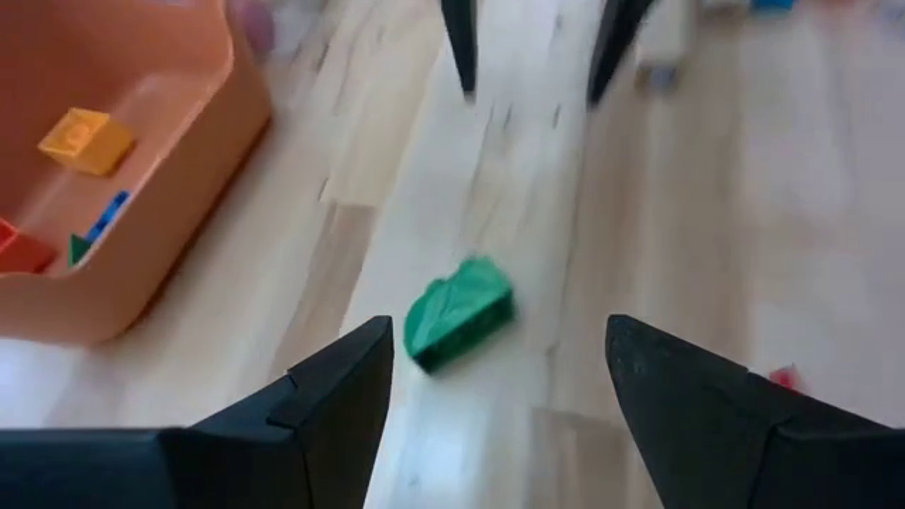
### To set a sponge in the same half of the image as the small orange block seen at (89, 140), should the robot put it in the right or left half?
left

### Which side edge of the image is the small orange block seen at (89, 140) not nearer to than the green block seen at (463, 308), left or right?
right

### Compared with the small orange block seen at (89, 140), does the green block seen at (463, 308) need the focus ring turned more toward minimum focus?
yes

